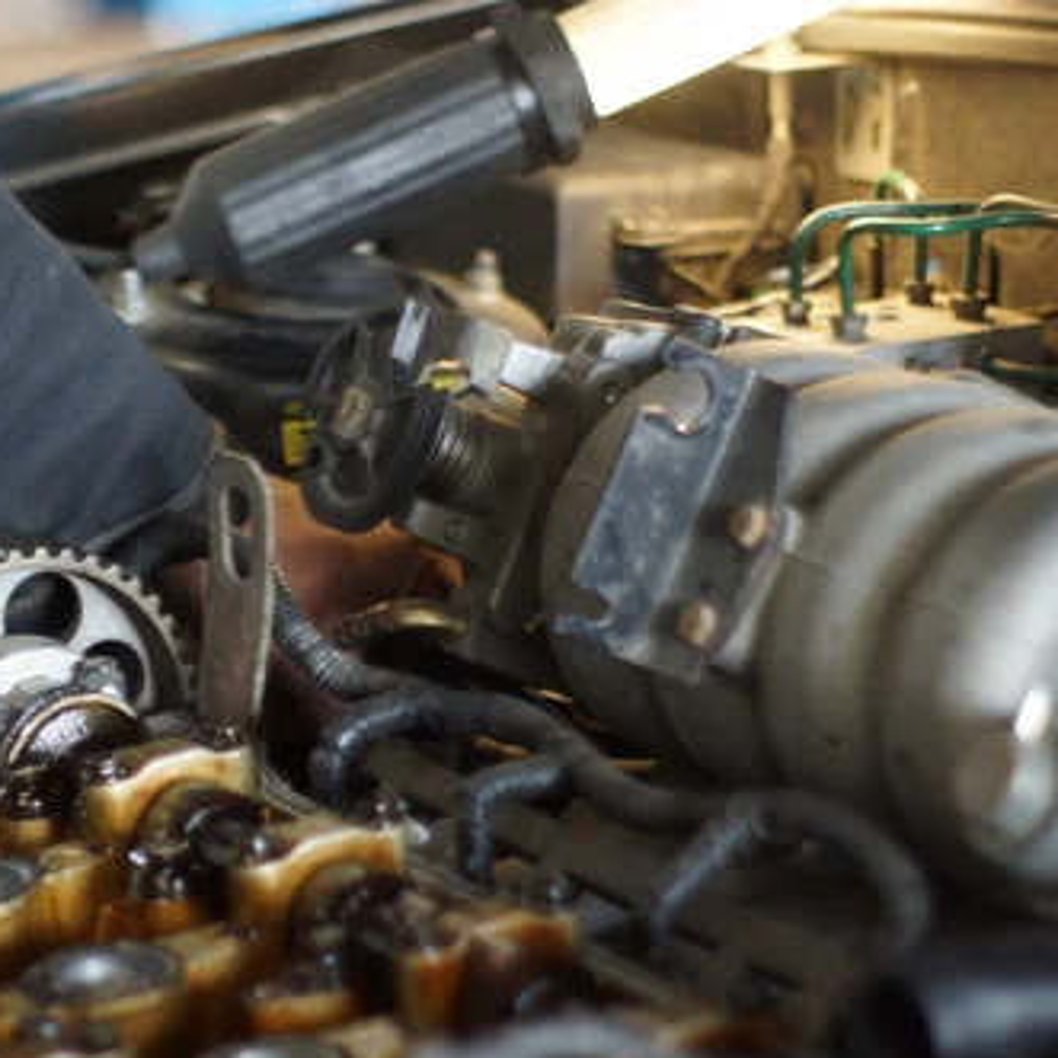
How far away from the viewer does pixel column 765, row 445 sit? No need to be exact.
92 cm.
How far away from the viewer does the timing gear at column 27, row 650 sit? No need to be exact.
104 cm.
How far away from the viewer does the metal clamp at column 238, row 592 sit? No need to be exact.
105 cm.
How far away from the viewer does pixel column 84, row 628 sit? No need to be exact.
108 cm.
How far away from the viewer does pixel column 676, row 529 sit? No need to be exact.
93 cm.
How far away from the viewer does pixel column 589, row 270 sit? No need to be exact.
139 cm.
